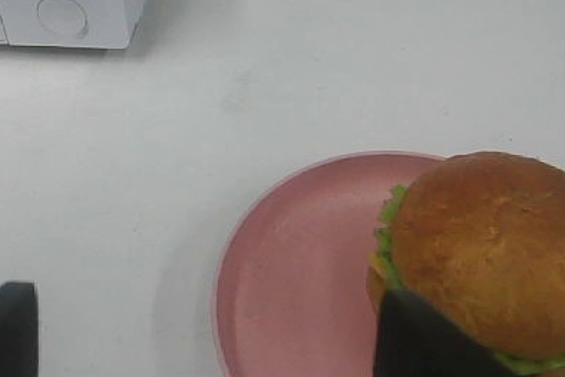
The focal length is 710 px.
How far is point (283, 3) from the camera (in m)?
0.586
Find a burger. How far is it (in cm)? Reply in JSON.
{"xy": [498, 237], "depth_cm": 30.6}
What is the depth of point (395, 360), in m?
0.114
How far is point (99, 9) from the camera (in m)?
0.509
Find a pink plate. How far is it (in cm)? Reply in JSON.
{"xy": [294, 320], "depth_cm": 38.9}
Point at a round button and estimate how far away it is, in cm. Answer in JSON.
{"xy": [62, 15], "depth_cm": 51.6}
